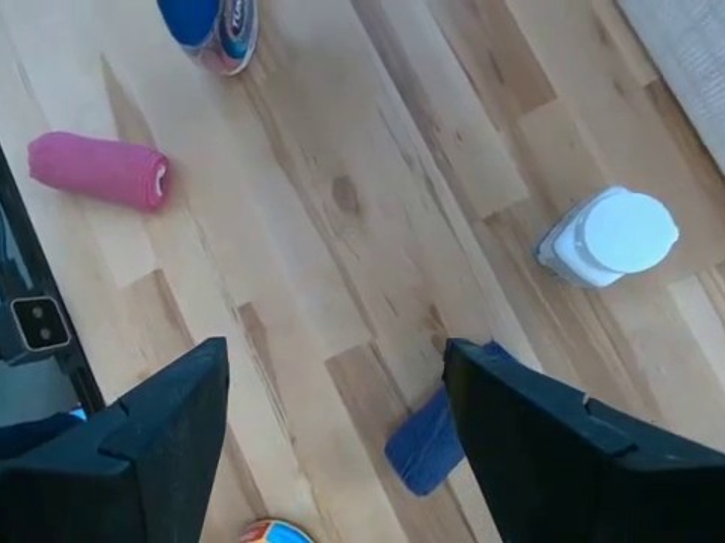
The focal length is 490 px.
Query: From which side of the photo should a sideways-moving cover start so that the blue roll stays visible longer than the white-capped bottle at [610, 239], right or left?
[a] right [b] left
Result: a
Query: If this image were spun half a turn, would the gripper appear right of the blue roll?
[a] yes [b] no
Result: a
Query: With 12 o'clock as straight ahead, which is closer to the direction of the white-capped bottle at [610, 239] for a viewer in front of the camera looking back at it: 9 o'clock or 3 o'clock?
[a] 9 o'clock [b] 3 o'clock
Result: a
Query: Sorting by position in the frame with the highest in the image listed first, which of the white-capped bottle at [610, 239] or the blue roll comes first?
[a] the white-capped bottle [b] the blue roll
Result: a
